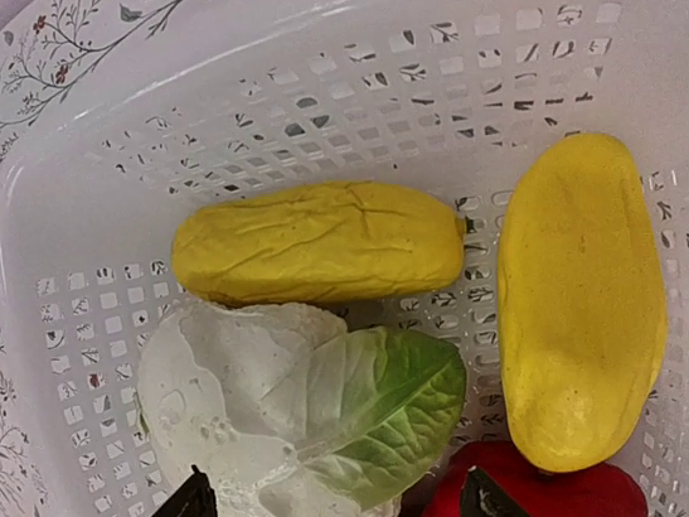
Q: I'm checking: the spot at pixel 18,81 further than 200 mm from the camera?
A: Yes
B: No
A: A
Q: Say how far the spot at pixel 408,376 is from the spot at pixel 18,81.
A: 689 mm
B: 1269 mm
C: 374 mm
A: C
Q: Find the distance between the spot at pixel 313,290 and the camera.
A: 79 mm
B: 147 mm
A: B
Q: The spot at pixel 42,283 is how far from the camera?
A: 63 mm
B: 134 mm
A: B
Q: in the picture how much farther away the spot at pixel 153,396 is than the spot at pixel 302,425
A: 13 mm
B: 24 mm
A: B
